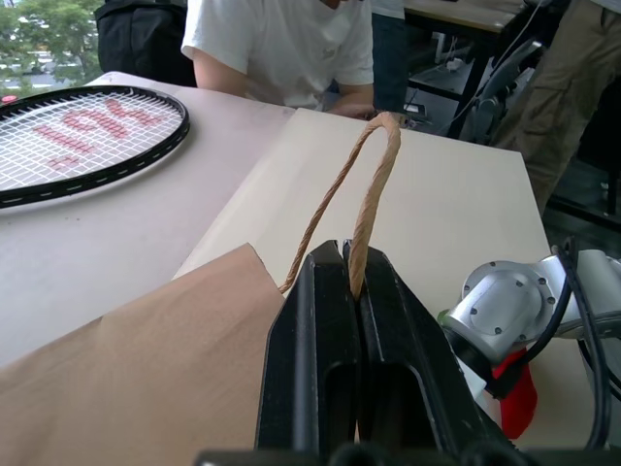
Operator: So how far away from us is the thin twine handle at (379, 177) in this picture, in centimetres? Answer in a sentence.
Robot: The range from the camera to the thin twine handle at (379, 177) is 7.9 centimetres.
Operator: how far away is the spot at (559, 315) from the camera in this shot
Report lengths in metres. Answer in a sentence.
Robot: The camera sees the spot at (559, 315) at a depth of 0.233 metres.
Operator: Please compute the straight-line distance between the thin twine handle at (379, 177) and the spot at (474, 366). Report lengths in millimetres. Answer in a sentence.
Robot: The vector from the thin twine handle at (379, 177) to the spot at (474, 366) has a length of 208 millimetres.
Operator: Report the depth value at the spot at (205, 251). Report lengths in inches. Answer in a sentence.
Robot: Seen from the camera, the spot at (205, 251) lies at a depth of 15.2 inches.
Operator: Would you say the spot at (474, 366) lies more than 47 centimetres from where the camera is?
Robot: Nope
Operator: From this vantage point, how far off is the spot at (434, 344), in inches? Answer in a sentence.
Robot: The spot at (434, 344) has a depth from the camera of 2.5 inches.
